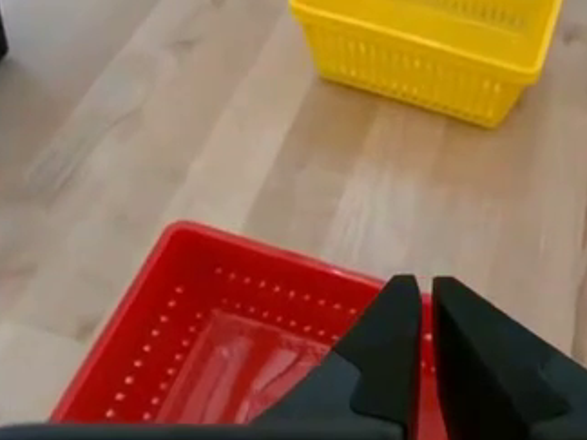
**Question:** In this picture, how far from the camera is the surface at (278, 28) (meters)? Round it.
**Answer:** 0.43

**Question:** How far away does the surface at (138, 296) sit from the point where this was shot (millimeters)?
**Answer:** 249

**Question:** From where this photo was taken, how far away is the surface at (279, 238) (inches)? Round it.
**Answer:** 13

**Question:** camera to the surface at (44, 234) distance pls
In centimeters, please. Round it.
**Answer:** 35

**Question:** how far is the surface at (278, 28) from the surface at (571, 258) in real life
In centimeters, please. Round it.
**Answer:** 26

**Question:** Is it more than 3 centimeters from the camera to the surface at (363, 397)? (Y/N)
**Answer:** Y

